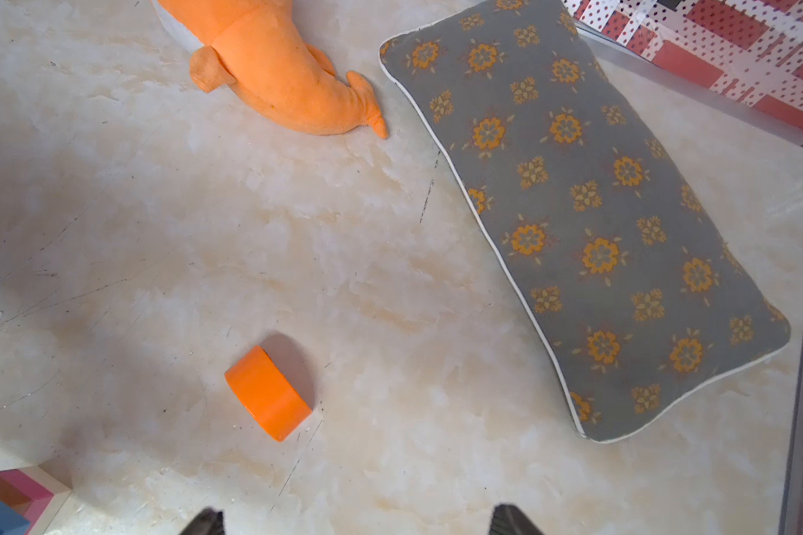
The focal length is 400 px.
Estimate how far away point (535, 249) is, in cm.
30.7
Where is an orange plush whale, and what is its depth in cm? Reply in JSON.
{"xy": [222, 10], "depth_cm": 30.0}
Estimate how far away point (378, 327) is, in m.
0.32
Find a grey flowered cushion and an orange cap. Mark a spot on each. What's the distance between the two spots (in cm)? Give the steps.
Grey flowered cushion: at (652, 316), depth ~ 28.2 cm
Orange cap: at (265, 392), depth ~ 26.9 cm
Gap in the image plane ~ 27.8 cm
Depth gap = 28.2 - 26.9 = 1.3 cm
Straight-line distance = sqrt(gap in the image plane**2 + depth gap**2) = sqrt(27.8**2 + 1.3**2) = 27.8 cm
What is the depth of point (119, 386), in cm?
29.8
